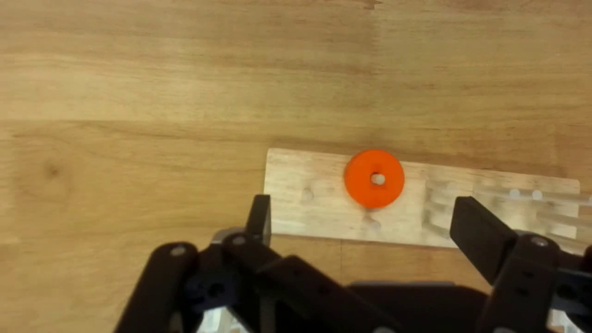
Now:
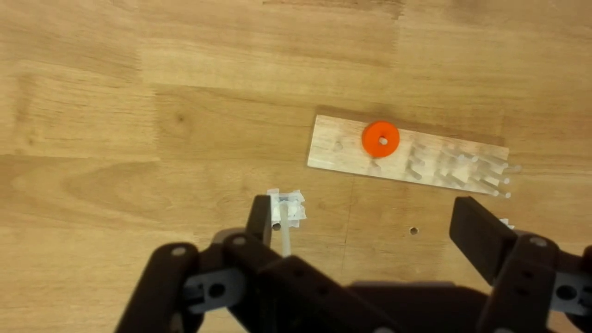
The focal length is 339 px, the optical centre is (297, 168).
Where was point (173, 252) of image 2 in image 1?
on the gripper
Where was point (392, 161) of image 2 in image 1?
[399, 213]
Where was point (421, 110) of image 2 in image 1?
[429, 134]
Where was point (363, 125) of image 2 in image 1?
[344, 159]
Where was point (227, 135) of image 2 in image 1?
[129, 192]
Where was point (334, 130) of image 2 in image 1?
[299, 171]
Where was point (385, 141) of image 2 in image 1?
[381, 179]
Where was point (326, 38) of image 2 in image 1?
[274, 39]
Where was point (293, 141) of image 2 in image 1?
[237, 195]
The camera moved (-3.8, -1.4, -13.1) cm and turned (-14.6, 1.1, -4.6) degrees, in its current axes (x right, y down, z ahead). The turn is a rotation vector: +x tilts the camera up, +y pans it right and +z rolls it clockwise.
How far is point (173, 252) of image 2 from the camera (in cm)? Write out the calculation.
Match in image 1: it moves with the camera, so can't triangulate
Depth ≈ 10.5 cm
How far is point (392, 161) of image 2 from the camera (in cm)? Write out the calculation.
Match in image 1: (399, 213)
Lens distortion: small
Corrected for the turn = (399, 213) rotated by (14.6, -1.1, 4.6) degrees = (391, 134)
Parallax in y = 134 - 161 = -27 px
Pixels from centre = 134 - 168 = -34 px
Depth = (focal length × move down - pixels from centre × move ahead) / parallax = (339 × (-1.4) - (-34) × (-13.1)) / (-27) = (-474.6 - 445.4) / (-27) = -920 / (-27) = 34.1 cm
